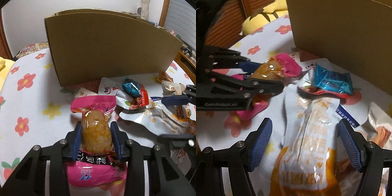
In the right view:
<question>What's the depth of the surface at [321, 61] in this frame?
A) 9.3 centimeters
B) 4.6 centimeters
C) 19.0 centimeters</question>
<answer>C)</answer>
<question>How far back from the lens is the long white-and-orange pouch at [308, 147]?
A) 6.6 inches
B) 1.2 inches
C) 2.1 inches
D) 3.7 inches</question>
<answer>D)</answer>
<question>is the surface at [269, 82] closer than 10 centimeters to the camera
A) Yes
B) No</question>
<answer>B)</answer>
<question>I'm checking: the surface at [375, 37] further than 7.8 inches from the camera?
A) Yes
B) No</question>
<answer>B)</answer>
